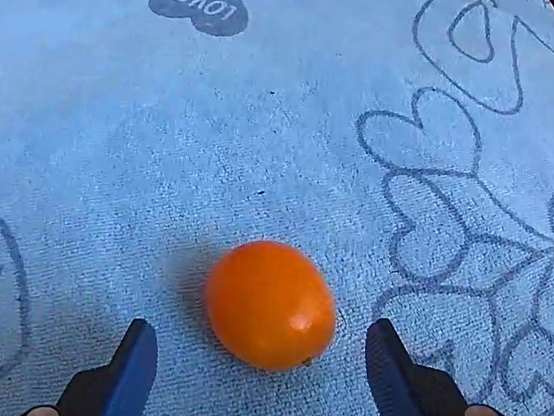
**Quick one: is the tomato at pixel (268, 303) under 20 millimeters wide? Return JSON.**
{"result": false}

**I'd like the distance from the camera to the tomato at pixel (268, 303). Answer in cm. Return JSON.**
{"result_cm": 12.6}

